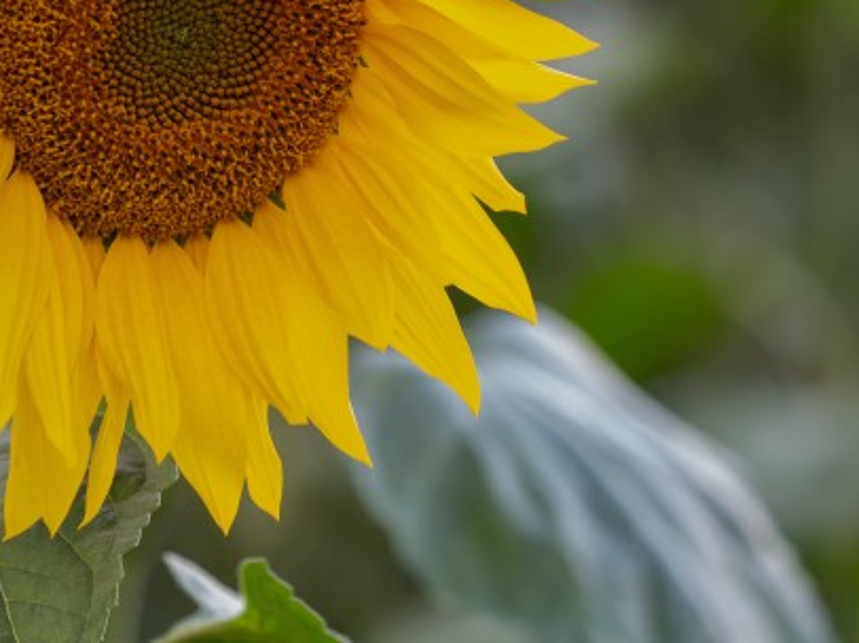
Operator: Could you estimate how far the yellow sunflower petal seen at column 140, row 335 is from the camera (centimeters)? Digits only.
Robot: 66
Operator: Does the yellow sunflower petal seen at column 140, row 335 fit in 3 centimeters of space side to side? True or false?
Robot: True
